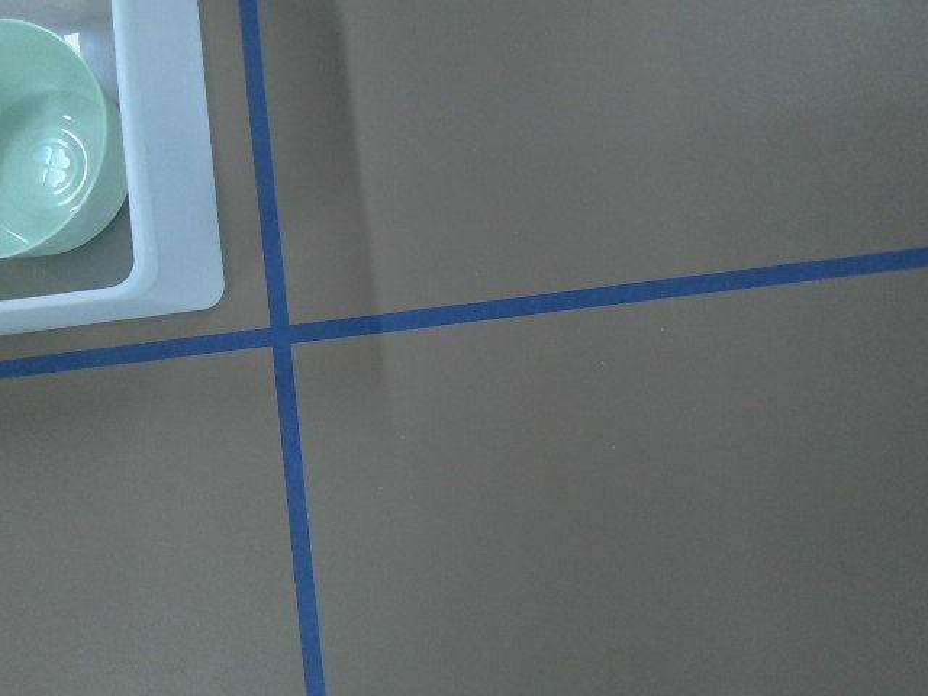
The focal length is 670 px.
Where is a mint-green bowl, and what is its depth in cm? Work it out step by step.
Pixel: (63, 167)
Edge pixels: (63, 41), (63, 251)
Size in the image = 251 - 41 = 210 px
Actual size ~ 10.8 cm
Depth = focal length * actual size / size in the image = 670 * 10.8 / 210 = 34.5 cm
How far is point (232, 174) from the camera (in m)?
0.37
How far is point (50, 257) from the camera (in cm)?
36.8
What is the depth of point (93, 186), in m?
0.32
